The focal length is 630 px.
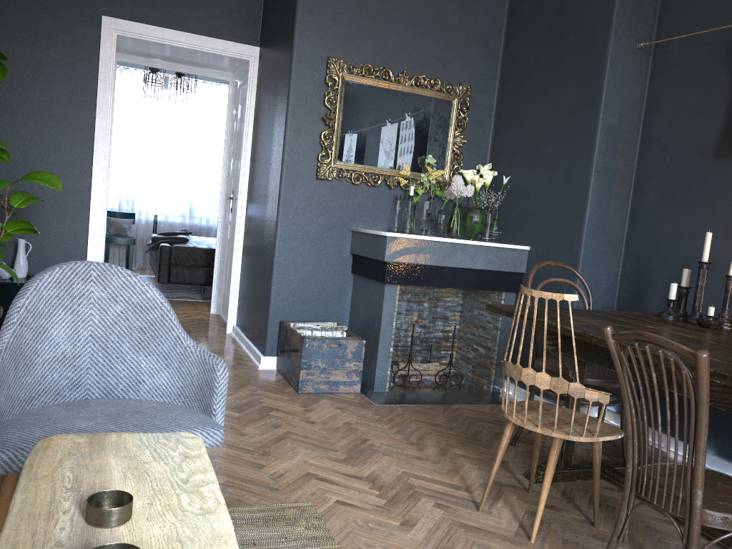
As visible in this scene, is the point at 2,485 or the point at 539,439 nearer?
the point at 2,485

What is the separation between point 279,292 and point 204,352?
87.2 inches

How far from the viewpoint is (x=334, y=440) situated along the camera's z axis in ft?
9.61

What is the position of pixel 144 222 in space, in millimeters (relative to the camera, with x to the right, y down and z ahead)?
(-3171, -888, 9086)

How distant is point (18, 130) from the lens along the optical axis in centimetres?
445

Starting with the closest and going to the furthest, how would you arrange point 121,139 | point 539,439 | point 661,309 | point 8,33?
1. point 539,439
2. point 661,309
3. point 8,33
4. point 121,139

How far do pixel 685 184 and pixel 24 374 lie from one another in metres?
3.15

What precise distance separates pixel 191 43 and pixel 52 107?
1.10 m

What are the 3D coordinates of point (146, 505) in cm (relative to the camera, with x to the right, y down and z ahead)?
(-34, 34, 98)

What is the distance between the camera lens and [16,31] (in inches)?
172

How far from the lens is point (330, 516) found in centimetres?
218

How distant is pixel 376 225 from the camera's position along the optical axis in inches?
169

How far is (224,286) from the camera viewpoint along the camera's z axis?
5.91m

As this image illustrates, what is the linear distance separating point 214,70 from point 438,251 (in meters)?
3.15

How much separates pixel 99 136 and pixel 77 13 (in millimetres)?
859

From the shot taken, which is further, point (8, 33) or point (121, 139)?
point (121, 139)

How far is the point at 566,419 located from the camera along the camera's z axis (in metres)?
2.33

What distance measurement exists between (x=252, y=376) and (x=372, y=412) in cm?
88

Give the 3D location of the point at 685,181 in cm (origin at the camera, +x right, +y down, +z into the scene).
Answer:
(167, -54, 332)

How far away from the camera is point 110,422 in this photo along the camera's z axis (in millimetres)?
1689

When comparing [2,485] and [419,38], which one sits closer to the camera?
[2,485]

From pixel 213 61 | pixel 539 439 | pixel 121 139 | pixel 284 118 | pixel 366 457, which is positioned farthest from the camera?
pixel 121 139

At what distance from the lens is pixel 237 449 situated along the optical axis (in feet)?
8.84
